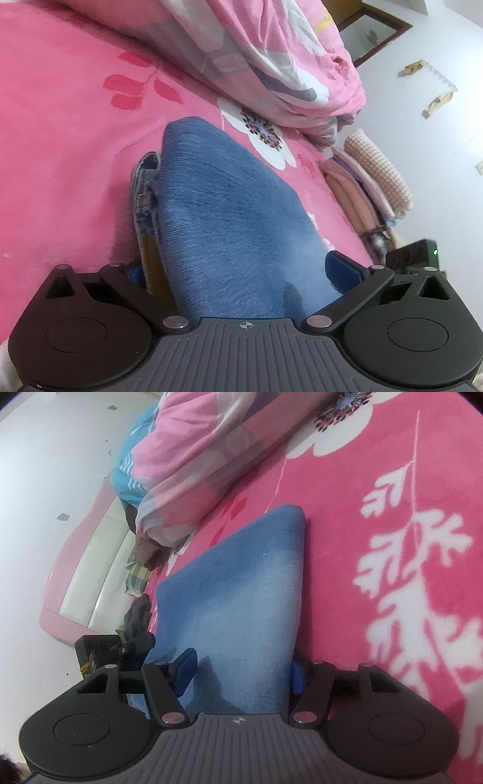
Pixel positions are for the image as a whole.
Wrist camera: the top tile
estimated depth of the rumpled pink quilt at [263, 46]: 0.323 m
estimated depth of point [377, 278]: 0.082 m
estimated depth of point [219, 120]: 0.366 m
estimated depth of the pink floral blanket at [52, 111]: 0.124 m
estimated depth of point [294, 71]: 0.379 m
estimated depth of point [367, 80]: 1.825 m
